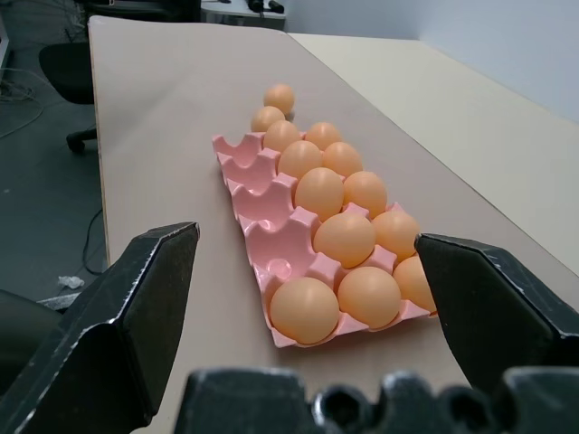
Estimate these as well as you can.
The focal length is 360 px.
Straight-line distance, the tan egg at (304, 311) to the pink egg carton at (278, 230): 0.078 m.
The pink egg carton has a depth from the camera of 0.260 m.
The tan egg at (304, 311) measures 0.039 m across.
